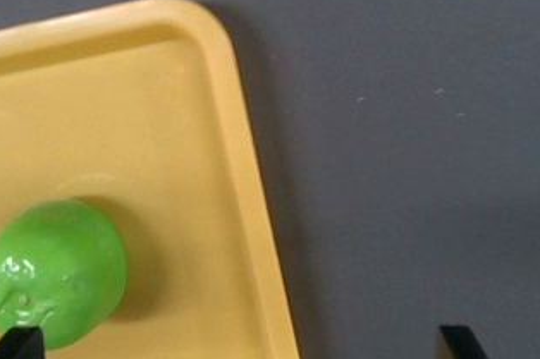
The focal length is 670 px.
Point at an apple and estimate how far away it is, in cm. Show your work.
Pixel: (52, 272)
Opposite edges: (4, 227), (100, 323)
Apparent size = √((100 - 4)² + (323 - 227)²) = 136 px
Real size ≈ 7.1 cm
Distance = focal length · real size / apparent size = 670 · 7.1 / 136 = 35.0 cm
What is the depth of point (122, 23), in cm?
34.7
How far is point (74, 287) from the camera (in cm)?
33.9
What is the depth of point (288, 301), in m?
0.395
